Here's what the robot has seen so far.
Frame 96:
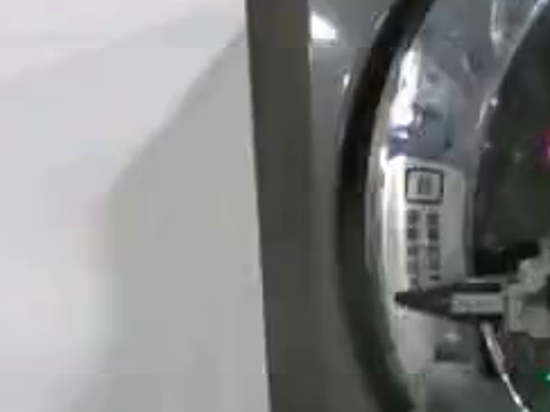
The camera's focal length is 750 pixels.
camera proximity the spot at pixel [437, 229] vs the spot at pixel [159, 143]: spot at pixel [437, 229]
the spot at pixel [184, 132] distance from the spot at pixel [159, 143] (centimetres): 4
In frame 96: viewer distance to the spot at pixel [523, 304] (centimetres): 36
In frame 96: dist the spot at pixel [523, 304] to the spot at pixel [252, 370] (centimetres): 89
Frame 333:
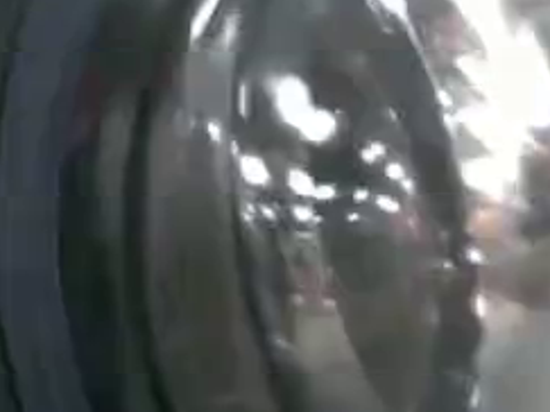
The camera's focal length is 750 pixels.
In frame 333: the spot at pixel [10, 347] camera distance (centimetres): 19
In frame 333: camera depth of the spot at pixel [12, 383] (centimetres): 19
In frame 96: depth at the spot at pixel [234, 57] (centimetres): 127
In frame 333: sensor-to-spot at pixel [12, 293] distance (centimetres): 19
